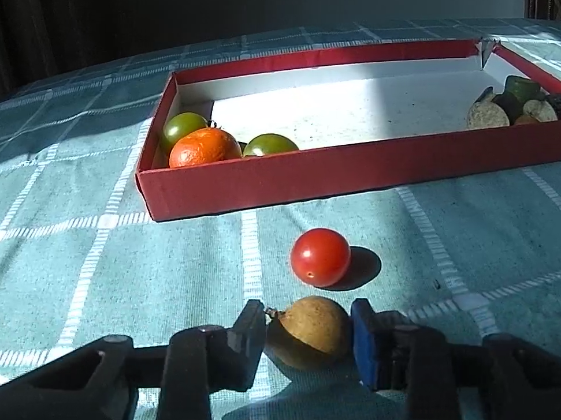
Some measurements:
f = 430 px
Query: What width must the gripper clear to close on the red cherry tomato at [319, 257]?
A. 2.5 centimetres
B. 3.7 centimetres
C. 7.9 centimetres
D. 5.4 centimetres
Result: A
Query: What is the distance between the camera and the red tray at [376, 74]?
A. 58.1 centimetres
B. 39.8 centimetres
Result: B
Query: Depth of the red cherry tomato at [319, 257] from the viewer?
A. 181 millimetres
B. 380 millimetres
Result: A
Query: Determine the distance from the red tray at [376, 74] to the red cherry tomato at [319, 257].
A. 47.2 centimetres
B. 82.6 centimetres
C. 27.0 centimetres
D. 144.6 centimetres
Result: C
